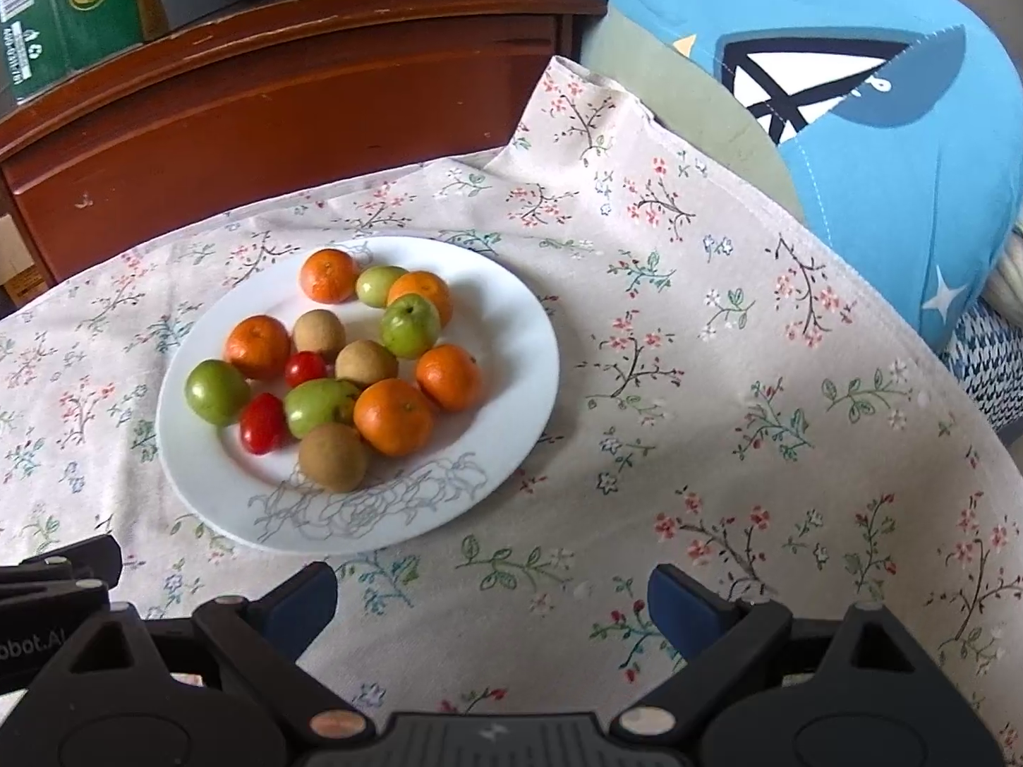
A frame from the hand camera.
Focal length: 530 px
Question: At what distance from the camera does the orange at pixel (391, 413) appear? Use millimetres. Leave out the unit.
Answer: 206

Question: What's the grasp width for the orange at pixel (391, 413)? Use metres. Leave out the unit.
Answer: 0.033

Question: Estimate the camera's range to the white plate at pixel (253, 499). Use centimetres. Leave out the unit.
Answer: 20.5

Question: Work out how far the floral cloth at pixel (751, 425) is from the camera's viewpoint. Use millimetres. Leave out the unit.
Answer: 234

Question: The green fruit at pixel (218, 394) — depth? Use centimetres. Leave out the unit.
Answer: 21.5

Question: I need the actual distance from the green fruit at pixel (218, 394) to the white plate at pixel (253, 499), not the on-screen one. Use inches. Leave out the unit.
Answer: 2.1

